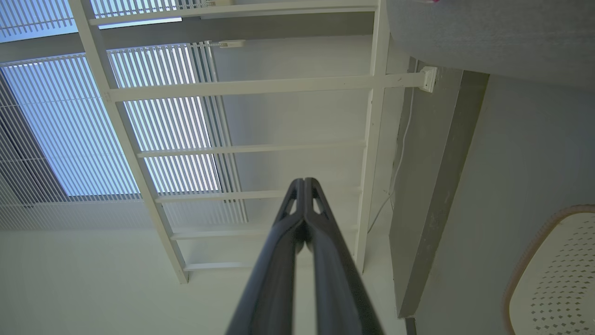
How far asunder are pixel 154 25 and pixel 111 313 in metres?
1.374

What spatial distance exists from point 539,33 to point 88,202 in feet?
5.755

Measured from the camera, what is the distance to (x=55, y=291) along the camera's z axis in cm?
117.0

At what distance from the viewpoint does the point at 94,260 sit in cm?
124.2

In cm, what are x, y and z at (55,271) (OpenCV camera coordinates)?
(-137.9, 59.1, 121.9)

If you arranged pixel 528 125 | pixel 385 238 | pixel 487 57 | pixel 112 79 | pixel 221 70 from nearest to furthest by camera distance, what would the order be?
pixel 487 57, pixel 528 125, pixel 112 79, pixel 221 70, pixel 385 238

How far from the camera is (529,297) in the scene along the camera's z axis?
0.361 metres

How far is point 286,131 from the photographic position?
1.015 meters

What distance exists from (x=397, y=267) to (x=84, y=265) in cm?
166.7

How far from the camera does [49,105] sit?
1016 millimetres

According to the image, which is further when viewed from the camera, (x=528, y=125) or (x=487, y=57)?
(x=528, y=125)

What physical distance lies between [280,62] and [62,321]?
170.1cm

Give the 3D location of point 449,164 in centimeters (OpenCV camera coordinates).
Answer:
(44.6, -1.0, 66.1)

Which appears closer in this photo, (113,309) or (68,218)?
(113,309)

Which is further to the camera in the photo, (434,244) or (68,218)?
(68,218)

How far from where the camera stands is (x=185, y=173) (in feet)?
3.549

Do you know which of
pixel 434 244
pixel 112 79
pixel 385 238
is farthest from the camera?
pixel 385 238

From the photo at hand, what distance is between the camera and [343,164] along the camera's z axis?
1.091 meters

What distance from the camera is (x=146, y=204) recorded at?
937 millimetres

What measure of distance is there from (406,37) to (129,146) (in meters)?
0.905

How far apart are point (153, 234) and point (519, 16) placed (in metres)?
1.599

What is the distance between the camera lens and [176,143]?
1.012 meters

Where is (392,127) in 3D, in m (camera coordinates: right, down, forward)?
(0.416, -0.173, 0.996)
